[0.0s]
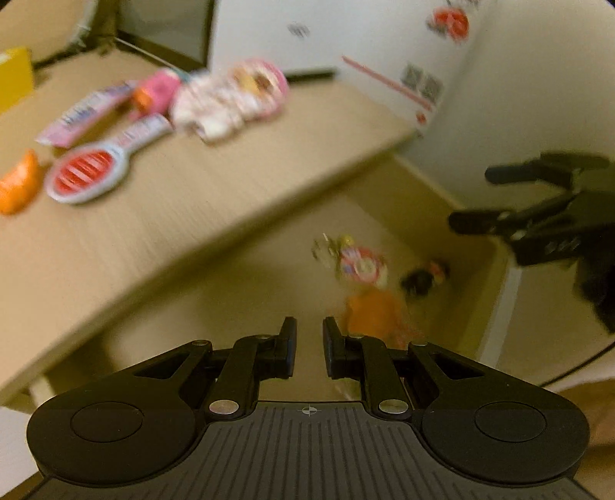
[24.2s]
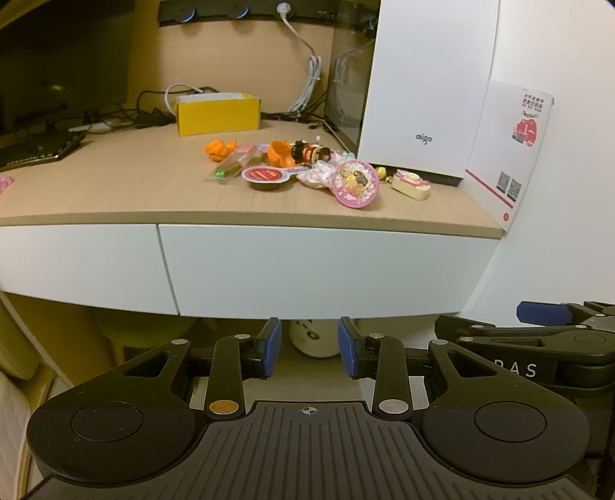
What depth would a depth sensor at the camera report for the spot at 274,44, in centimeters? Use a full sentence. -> From the viewpoint of this photo, the spot at 274,44 is 60.9 centimetres away.
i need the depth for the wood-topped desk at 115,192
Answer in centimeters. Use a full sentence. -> By my estimate, the wood-topped desk at 115,192 is 31.5 centimetres from the camera.
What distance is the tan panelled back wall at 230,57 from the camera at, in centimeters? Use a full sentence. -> The tan panelled back wall at 230,57 has a depth from the camera of 61.8 centimetres.
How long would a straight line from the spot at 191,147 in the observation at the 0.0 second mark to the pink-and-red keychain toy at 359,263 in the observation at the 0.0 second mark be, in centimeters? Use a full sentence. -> From the spot at 191,147 in the observation at the 0.0 second mark to the pink-and-red keychain toy at 359,263 in the observation at the 0.0 second mark it is 20.2 centimetres.
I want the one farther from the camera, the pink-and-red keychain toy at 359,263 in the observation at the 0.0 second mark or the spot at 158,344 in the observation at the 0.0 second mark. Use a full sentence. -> Between the pink-and-red keychain toy at 359,263 in the observation at the 0.0 second mark and the spot at 158,344 in the observation at the 0.0 second mark, the greater distance from the camera belongs to the pink-and-red keychain toy at 359,263 in the observation at the 0.0 second mark.
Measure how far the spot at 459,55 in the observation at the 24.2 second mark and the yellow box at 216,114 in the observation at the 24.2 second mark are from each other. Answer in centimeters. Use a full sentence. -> The 3D distance between the spot at 459,55 in the observation at the 24.2 second mark and the yellow box at 216,114 in the observation at the 24.2 second mark comes to 49.7 centimetres.
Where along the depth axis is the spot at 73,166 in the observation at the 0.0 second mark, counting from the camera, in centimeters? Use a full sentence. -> The depth of the spot at 73,166 in the observation at the 0.0 second mark is 14.0 centimetres.
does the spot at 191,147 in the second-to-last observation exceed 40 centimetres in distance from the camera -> No
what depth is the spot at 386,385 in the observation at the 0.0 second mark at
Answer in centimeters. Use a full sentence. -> In camera coordinates, the spot at 386,385 in the observation at the 0.0 second mark has a depth of 7.1 centimetres.
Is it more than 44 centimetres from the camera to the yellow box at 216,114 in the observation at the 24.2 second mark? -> Yes
